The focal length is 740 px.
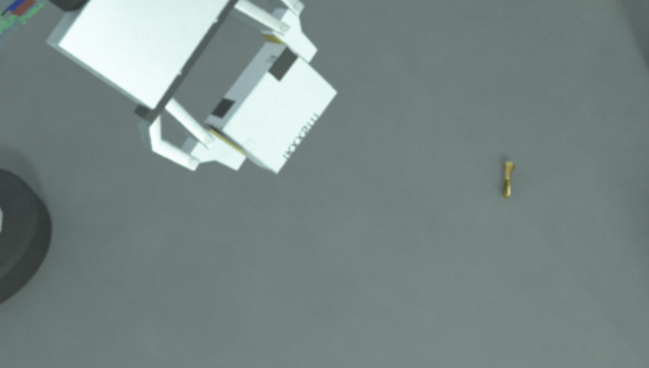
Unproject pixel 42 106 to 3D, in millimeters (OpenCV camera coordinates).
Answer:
(-271, -75, 749)

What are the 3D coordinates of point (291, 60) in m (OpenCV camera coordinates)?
(-0.019, -0.070, 0.428)

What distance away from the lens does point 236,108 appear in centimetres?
42.3

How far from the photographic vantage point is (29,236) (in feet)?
2.06

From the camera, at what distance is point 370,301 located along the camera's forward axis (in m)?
0.59

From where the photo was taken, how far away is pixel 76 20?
370mm

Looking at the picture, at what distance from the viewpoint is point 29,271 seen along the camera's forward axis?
0.64 metres

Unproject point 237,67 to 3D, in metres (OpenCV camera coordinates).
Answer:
(-0.085, -0.115, 0.744)

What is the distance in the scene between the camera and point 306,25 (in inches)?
30.04

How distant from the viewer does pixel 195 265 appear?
24.77 inches

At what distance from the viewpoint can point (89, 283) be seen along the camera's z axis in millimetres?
634

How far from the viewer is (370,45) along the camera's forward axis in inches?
29.01
